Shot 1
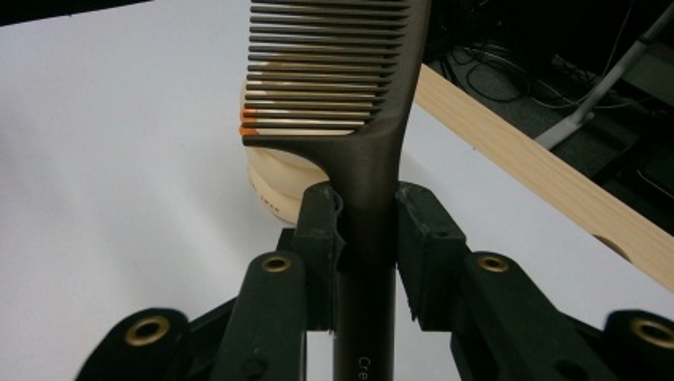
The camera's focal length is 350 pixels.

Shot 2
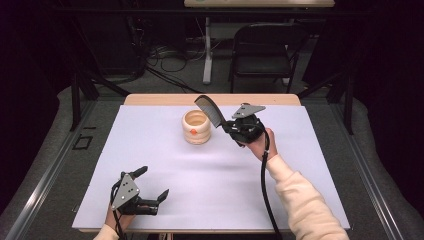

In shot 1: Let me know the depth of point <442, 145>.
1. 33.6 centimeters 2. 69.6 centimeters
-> 1
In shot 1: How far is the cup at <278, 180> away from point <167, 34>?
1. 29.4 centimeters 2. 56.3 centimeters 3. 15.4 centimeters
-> 1
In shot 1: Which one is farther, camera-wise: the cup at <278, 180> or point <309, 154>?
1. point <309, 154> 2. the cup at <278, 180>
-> 2
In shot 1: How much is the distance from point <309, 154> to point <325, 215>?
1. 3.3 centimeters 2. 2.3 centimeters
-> 2
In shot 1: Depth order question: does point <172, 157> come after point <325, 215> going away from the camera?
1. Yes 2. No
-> 1
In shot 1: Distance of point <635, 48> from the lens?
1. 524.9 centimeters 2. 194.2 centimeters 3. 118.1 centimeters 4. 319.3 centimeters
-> 3
